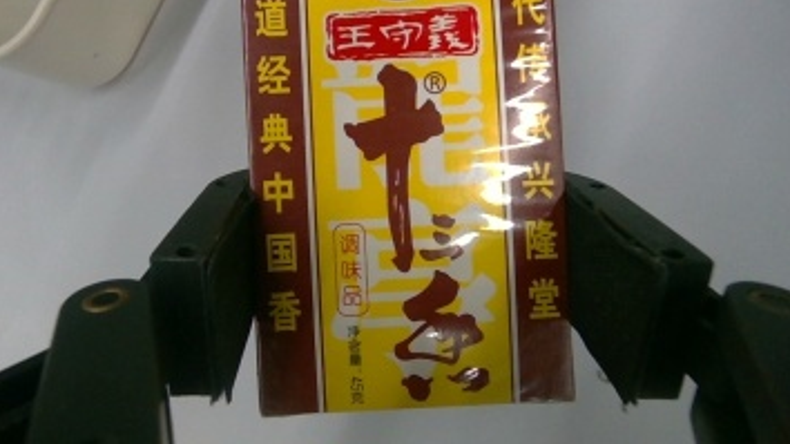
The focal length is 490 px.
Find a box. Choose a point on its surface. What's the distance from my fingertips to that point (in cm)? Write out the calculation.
Where the fingertips would meet: at (394, 208), depth ≈ 11.4 cm
Box: at (400, 50), depth ≈ 8.1 cm
Forward = object depth − fingertip depth = 8.1 − 11.4 = -3.3 cm
Right of the fingertips ≈ -0.2 cm
Down from the fingertips ≈ -2.9 cm
Straight-line distance = √(forward² + right² + down²) = √((-3.3)² + (-0.2)² + (-2.9)²) = 4.4 cm
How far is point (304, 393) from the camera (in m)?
0.081
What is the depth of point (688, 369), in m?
0.066
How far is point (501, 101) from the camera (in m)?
0.081
